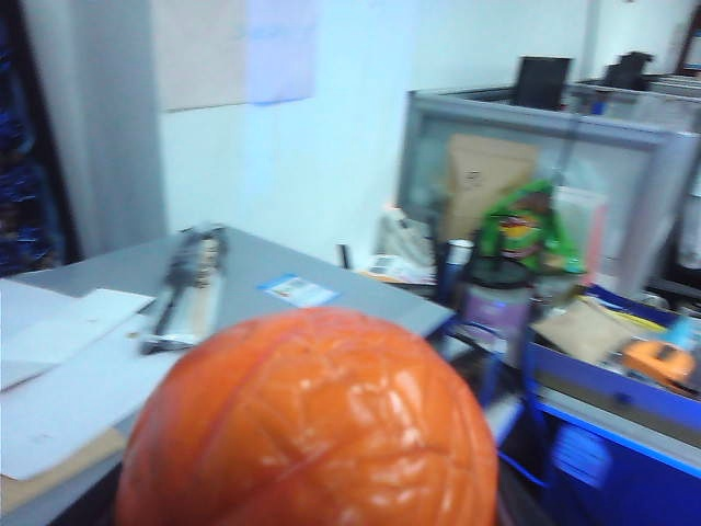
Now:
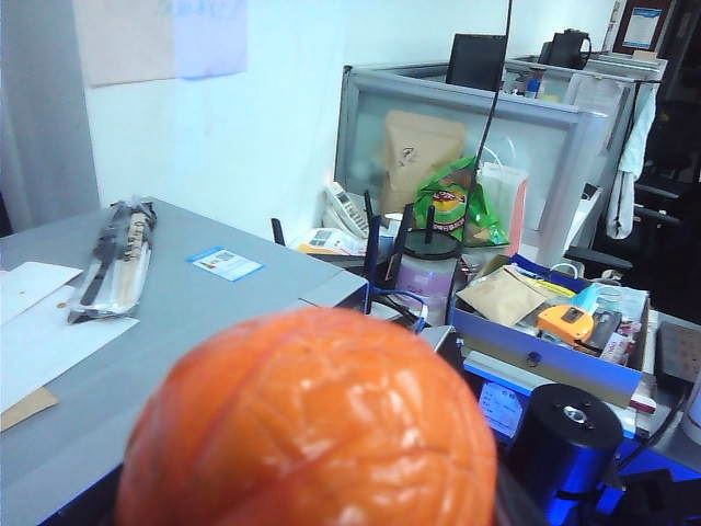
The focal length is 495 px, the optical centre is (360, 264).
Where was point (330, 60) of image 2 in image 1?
[393, 86]
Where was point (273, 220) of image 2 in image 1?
[340, 246]
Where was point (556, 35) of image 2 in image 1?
[622, 58]
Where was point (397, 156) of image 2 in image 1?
[461, 180]
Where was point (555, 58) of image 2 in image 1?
[618, 81]
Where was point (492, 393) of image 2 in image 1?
[574, 438]
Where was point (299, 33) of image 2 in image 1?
[365, 58]
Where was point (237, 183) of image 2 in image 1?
[300, 209]
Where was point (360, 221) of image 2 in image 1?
[424, 248]
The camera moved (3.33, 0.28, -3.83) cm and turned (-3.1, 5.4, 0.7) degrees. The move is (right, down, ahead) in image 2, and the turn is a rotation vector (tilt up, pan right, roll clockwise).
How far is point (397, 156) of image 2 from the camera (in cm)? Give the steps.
Same point in image 1: (461, 180)
Lens distortion: small
Corrected for the turn = (461, 180) rotated by (3.1, -5.4, -0.7) degrees = (413, 153)
Disparity in x = 413 − 397 = 16 px
Pixels from centre = 413 − 360 = 53 px
Depth = (focal length × move right − pixels from centre × move ahead) ÷ disparity = (495 × 3.33 − 53 × (-3.83)) ÷ 16 = (1648.35 − (-202.99)) ÷ 16 = 1851.34 ÷ 16 = 115.7 cm
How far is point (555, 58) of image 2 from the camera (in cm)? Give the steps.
Same point in image 1: (618, 81)
Lens distortion: small
Corrected for the turn = (618, 81) rotated by (3.1, -5.4, -0.7) degrees = (564, 56)
Disparity in x = 564 − 555 = 9 px, too small to triangulate
Depth ≈ 261.4 cm
